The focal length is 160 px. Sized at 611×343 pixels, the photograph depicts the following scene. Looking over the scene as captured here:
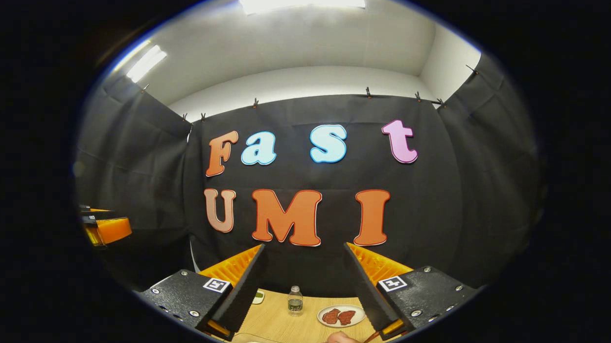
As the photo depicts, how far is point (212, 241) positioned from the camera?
0.758 metres

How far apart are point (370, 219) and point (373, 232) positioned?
7.2cm

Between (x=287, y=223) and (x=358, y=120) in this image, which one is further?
(x=358, y=120)

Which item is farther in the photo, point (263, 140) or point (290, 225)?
point (263, 140)

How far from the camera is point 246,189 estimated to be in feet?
2.637

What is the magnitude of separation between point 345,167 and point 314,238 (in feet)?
1.347

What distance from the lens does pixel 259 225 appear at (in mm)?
736

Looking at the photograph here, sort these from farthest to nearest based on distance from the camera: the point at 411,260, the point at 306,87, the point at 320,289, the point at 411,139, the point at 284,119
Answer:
the point at 306,87 → the point at 284,119 → the point at 411,139 → the point at 320,289 → the point at 411,260

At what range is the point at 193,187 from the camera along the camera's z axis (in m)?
0.850

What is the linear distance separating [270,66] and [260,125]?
6.039ft

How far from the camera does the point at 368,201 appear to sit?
2.187 ft

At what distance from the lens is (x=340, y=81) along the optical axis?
1.745 meters

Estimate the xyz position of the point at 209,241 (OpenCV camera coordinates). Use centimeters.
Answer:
(-60.8, 49.8, 76.4)

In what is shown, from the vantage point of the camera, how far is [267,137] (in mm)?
873

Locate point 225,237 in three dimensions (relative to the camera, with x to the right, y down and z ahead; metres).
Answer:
(-0.469, 0.440, 0.759)

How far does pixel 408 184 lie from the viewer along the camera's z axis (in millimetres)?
645

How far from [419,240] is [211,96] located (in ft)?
10.044

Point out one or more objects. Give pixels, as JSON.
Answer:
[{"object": "small bottle", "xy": [295, 299]}]
